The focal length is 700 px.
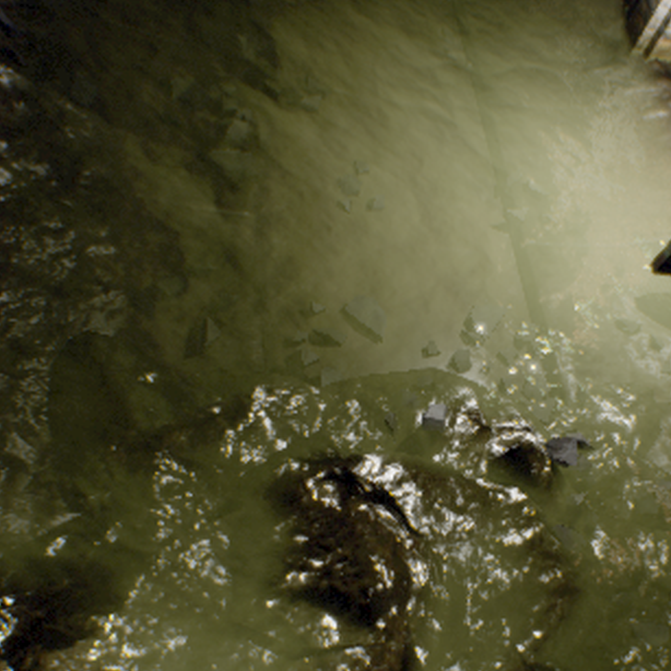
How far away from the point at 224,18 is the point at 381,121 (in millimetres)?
1133

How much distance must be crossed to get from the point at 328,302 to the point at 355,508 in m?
1.58

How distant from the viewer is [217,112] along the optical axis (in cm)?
446

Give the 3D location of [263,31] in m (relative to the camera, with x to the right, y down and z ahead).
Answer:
(-0.42, -1.97, 5.17)

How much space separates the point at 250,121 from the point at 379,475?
244 centimetres

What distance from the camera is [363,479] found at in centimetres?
292

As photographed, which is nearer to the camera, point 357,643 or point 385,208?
point 357,643

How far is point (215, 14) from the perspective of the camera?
4941mm

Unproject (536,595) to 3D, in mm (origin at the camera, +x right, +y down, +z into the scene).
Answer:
(882, 1143, 2850)

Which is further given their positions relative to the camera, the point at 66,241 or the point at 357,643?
the point at 66,241

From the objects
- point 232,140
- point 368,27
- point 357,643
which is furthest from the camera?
point 368,27

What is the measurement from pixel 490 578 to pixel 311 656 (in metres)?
0.87

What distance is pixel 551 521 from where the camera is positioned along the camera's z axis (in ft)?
10.1

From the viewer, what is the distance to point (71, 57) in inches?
167

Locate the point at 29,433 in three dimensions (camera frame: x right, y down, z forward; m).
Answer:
(-1.19, 0.42, 3.00)

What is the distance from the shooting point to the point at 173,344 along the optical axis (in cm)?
352

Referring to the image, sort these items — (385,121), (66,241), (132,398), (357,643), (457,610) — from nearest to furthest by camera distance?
(357,643) → (457,610) → (132,398) → (66,241) → (385,121)

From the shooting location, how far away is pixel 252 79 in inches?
192

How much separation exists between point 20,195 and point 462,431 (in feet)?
7.45

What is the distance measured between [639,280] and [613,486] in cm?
156

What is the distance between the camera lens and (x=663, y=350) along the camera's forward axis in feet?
13.2

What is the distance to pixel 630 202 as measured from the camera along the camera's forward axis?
15.3 feet

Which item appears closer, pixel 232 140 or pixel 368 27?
pixel 232 140
